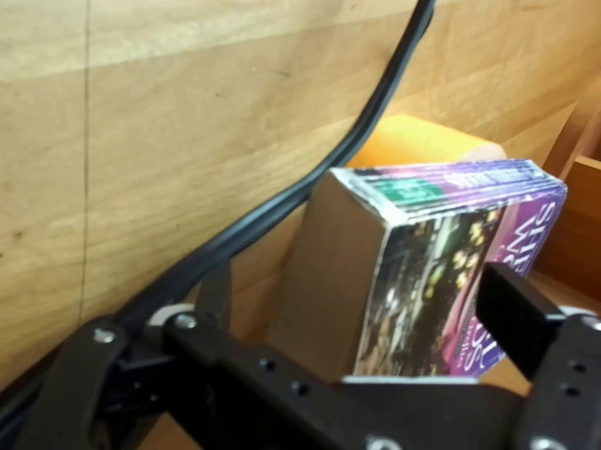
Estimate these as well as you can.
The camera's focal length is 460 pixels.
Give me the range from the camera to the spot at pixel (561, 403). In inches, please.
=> around 3.3 inches
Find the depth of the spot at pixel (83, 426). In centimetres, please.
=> around 7.8 centimetres
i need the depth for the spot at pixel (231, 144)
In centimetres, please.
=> around 16.8 centimetres
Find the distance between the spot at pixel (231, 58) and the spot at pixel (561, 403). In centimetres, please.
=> around 12.9 centimetres
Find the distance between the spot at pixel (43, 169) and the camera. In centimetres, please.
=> around 12.1 centimetres
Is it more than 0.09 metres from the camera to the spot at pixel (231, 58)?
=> yes
